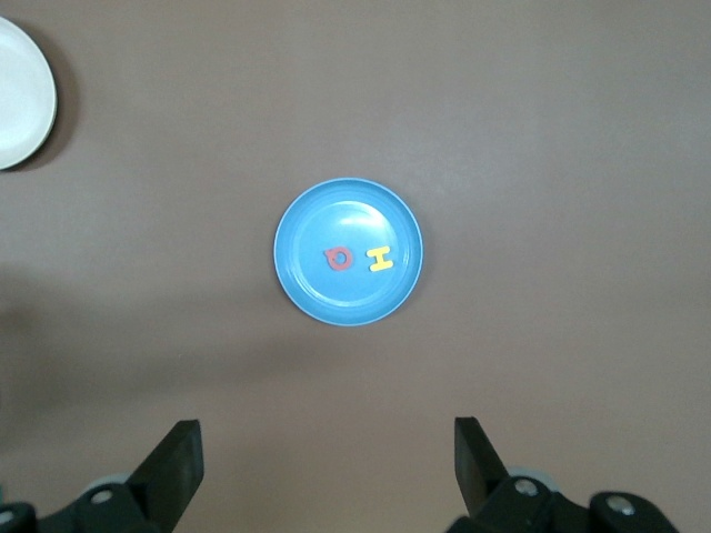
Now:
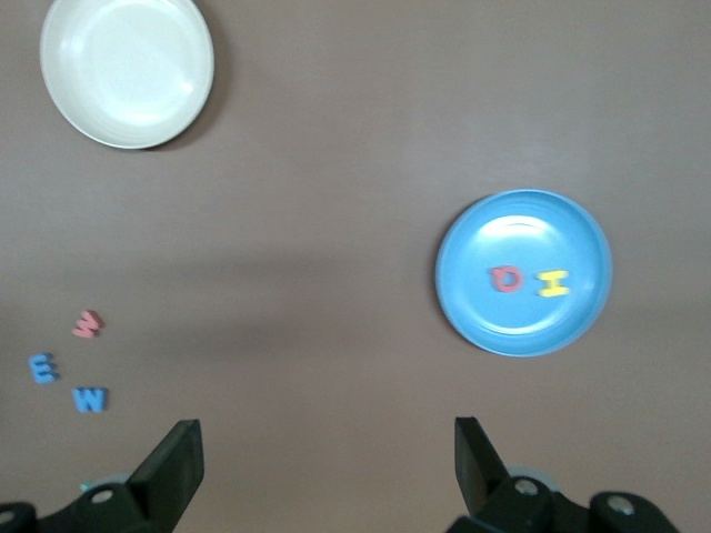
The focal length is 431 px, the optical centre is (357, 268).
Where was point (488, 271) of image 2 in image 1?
[323, 253]
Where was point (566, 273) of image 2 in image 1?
[388, 249]
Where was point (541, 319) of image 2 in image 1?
[372, 291]
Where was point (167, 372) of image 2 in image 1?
[49, 370]
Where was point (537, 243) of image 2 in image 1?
[362, 225]
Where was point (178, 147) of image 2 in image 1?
[38, 165]
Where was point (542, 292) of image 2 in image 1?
[371, 267]
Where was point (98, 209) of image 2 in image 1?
out of view
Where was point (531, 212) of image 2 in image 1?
[355, 198]
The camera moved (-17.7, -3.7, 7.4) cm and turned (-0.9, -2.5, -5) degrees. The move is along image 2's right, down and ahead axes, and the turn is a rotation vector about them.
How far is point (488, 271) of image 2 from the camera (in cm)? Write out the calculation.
Match in image 1: (323, 253)
Lens distortion: small
Corrected for the turn = (323, 253) rotated by (0.9, 2.5, 5) degrees = (344, 244)
Parallax in x = 344 − 488 = -144 px
Pixels from centre = 344 − 357 = -13 px
Depth = (focal length × move right − pixels from centre × move ahead) / parallax = (431 × (-17.7) − (-13) × 7.4) / (-144) = (-7628.7 − (-96.2)) / (-144) = -7532.5 / (-144) = 52.3 cm
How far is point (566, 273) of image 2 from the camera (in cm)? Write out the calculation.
Match in image 1: (388, 249)
Lens distortion: small
Corrected for the turn = (388, 249) rotated by (0.9, 2.5, 5) degrees = (409, 246)
Parallax in x = 409 − 566 = -157 px
Pixels from centre = 409 − 357 = 52 px
Depth = (focal length × move right − pixels from centre × move ahead) / parallax = (431 × (-17.7) − 52 × 7.4) / (-157) = (-7628.7 − 384.8) / (-157) = -8013.5 / (-157) = 51.0 cm
